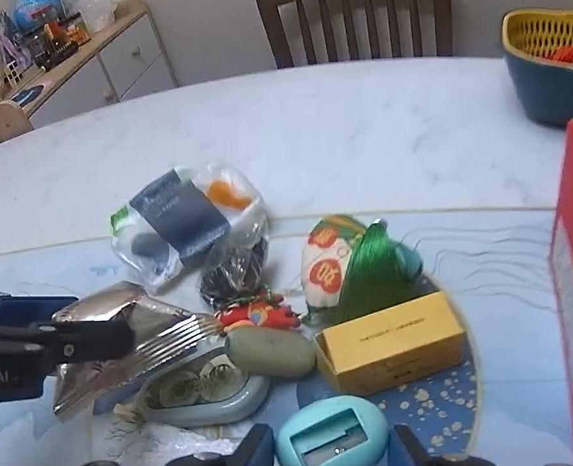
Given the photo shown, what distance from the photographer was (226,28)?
125.6cm

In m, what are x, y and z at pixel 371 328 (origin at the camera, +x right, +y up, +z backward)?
(0.045, -0.050, -0.251)

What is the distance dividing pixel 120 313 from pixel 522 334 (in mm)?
223

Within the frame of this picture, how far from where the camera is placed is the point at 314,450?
12.7cm

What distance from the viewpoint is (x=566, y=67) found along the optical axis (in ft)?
1.094

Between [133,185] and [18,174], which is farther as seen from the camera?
[18,174]

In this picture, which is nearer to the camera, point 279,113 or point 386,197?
point 386,197

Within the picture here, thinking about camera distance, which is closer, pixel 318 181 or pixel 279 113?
pixel 318 181

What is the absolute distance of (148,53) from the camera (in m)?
1.230

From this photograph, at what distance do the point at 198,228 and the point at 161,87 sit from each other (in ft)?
3.473

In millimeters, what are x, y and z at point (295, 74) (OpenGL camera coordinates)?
(8, 206, -605)

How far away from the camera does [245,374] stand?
26.9 centimetres

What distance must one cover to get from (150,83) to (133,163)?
2.614ft

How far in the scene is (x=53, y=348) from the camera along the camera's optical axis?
0.165 m

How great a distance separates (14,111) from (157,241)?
0.621 meters

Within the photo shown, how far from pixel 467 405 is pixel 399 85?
1.282 ft

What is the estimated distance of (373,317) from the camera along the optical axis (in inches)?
10.04

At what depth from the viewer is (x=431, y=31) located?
43.41 inches

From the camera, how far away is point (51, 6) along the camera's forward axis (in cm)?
110.6

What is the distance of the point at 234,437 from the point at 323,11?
111.3 cm

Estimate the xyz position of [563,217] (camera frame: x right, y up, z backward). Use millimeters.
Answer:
(160, 15, -250)

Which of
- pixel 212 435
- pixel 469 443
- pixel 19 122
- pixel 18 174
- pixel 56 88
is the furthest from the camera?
pixel 56 88

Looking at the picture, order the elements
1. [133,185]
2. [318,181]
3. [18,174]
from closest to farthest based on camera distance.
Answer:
[318,181] → [133,185] → [18,174]
